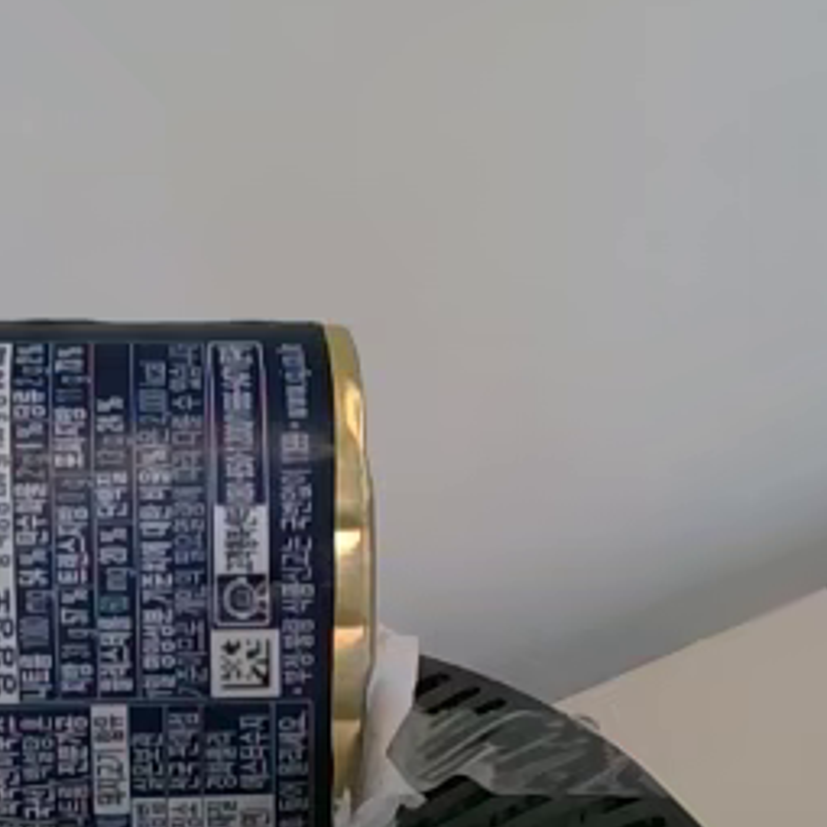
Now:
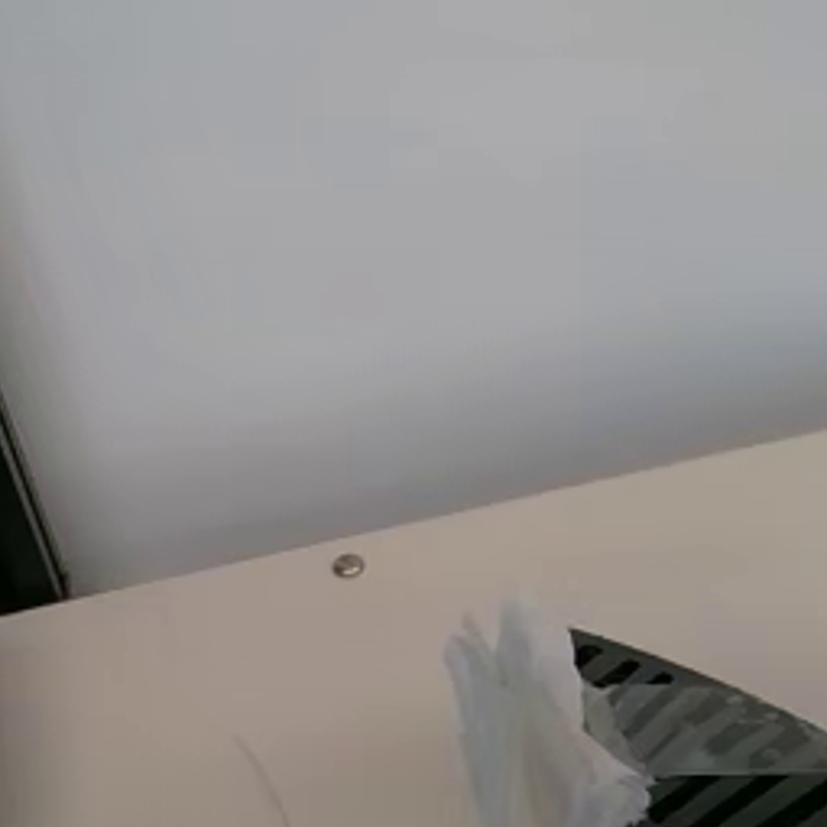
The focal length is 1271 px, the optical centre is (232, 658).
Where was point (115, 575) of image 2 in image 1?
out of view
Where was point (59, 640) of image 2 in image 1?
out of view
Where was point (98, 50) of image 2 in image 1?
out of view
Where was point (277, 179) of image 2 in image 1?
out of view
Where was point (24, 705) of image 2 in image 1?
out of view
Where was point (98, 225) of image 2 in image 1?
out of view
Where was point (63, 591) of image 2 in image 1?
out of view
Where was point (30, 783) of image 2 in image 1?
out of view
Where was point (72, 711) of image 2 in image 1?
out of view
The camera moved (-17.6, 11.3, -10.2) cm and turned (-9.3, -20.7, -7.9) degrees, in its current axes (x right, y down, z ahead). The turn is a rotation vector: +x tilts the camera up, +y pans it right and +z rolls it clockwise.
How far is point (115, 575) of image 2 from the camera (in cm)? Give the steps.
In image 1: out of view, so can't triangulate
Depth by eye ≈ 62.1 cm
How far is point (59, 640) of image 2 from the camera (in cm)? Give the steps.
In image 1: out of view, so can't triangulate
Depth by eye ≈ 55.4 cm
